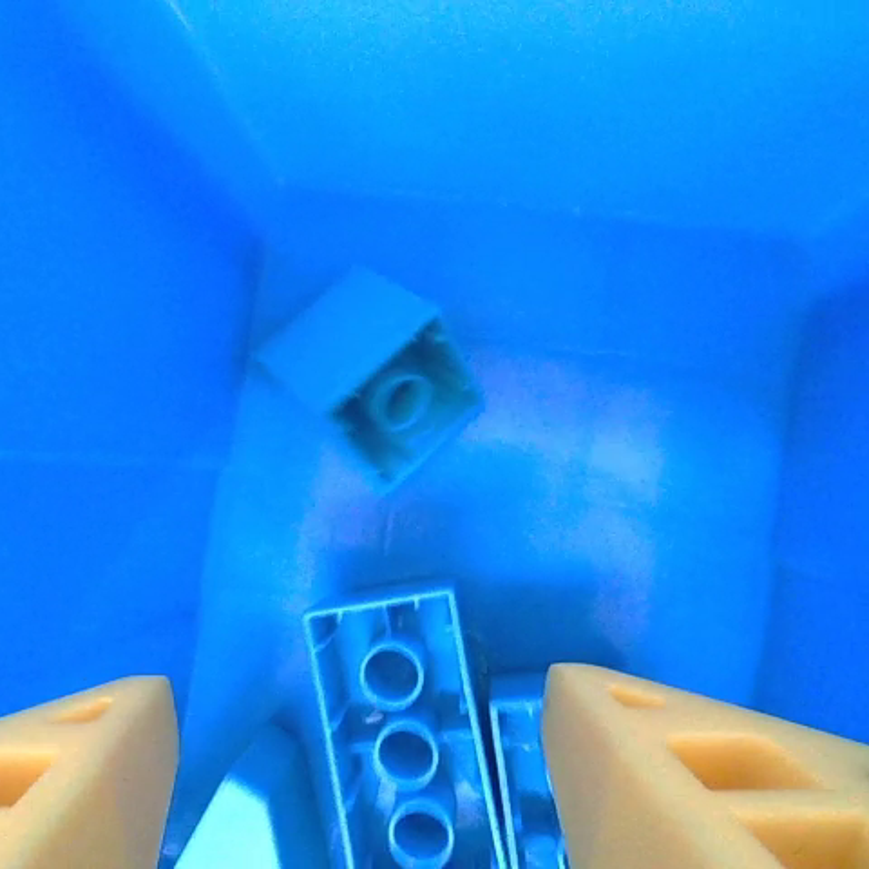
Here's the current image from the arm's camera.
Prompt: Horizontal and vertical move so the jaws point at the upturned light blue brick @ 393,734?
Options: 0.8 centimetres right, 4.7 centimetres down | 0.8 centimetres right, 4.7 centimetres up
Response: 0.8 centimetres right, 4.7 centimetres down

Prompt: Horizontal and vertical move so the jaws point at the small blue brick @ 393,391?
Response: 0.9 centimetres right, 1.3 centimetres up

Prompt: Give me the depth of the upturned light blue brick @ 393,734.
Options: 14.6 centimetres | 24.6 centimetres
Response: 14.6 centimetres

